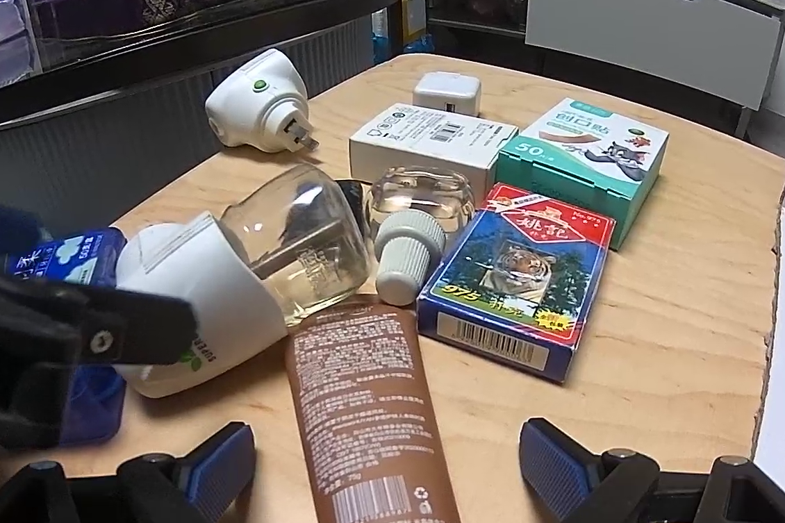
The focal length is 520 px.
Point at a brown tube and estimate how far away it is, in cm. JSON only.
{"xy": [374, 430], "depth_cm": 13.5}
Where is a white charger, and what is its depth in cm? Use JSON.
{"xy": [447, 93], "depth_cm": 30.6}
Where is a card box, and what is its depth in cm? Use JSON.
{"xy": [513, 283], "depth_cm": 18.8}
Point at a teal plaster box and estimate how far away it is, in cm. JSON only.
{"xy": [590, 164], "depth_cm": 23.0}
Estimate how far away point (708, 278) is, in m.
0.22
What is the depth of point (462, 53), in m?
1.53
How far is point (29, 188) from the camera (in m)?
0.46
